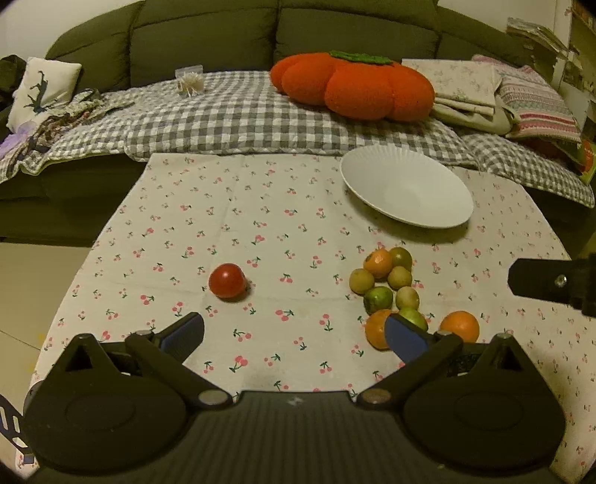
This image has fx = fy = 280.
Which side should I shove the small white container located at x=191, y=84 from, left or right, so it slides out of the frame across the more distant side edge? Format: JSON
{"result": "left"}
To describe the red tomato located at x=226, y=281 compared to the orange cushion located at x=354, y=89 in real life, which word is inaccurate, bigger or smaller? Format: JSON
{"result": "bigger"}
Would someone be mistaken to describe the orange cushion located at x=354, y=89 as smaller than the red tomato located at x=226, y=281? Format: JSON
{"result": "yes"}
